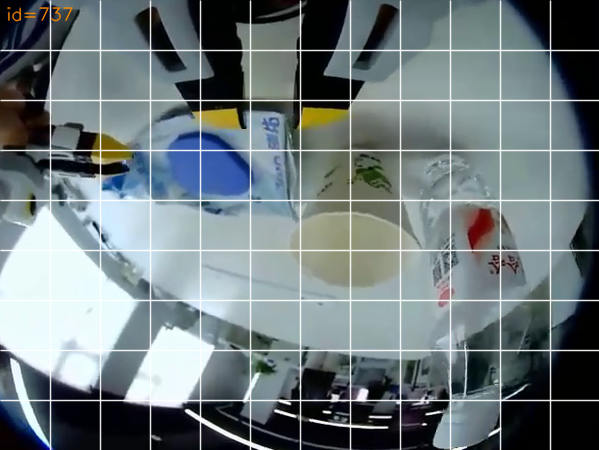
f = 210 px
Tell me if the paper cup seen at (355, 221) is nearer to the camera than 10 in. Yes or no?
Yes

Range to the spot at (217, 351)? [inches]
About 140.2 in.

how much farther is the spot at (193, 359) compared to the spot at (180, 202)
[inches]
About 105.1 in further away.

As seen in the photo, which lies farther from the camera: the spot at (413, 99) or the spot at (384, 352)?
The spot at (384, 352) is more distant.

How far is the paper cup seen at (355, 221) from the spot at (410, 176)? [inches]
Roughly 2.4 in in a straight line.

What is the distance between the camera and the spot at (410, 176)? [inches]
Approximately 5.8 in.

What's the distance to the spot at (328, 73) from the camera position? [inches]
Around 2.4 in.

